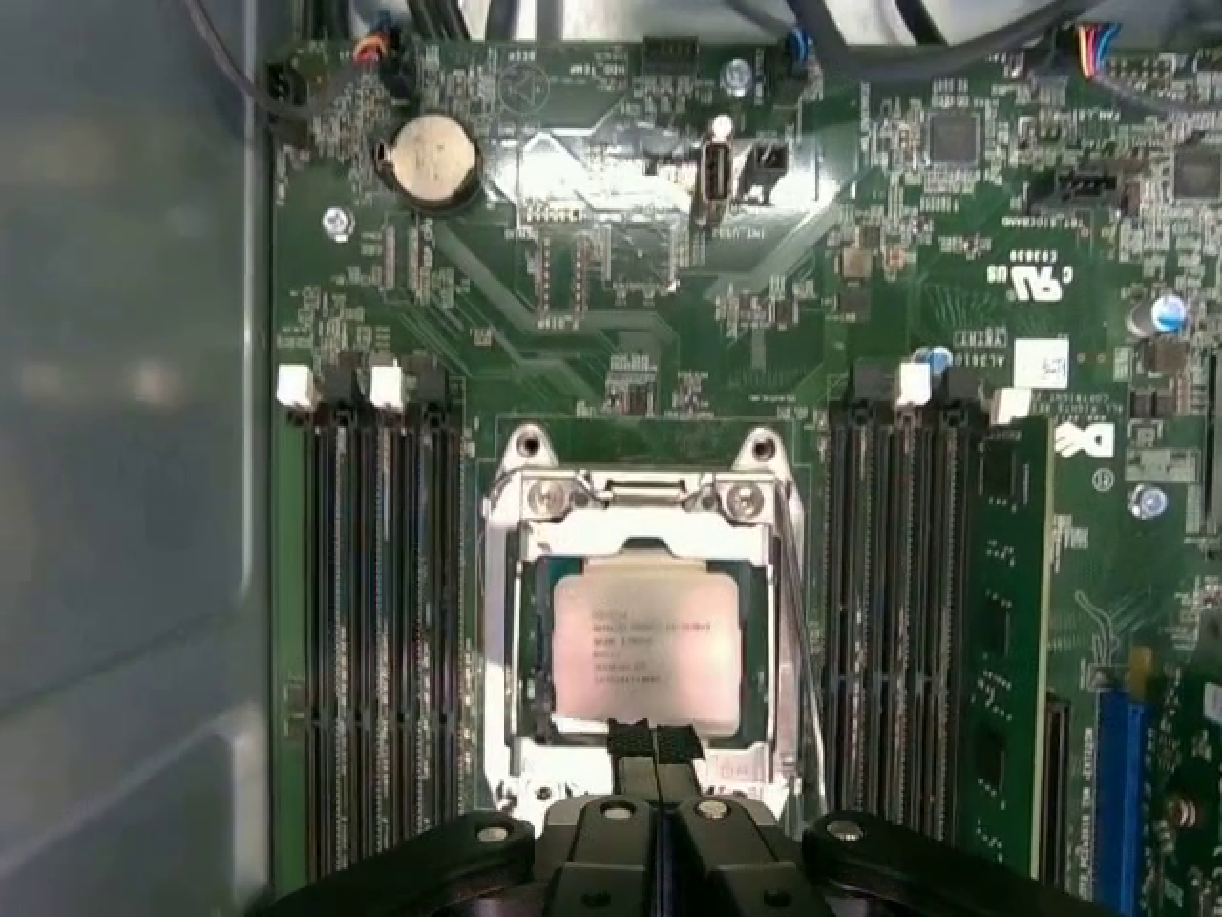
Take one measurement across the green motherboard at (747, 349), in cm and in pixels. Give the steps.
Real size ~ 17.7 cm
Edges: (747, 46), (747, 784)
Apparent size = 784 - 46 = 738 px
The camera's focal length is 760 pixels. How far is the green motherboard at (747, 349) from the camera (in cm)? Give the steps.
Depth = focal length * real size / apparent size = 760 * 17.7 / 738 = 18.2 cm
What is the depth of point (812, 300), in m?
0.181
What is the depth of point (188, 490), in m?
0.154
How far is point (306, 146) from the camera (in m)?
0.181
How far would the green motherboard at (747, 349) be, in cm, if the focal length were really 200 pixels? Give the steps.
Depth = focal length * real size / apparent size = 200 * 17.7 / 738 = 4.8 cm
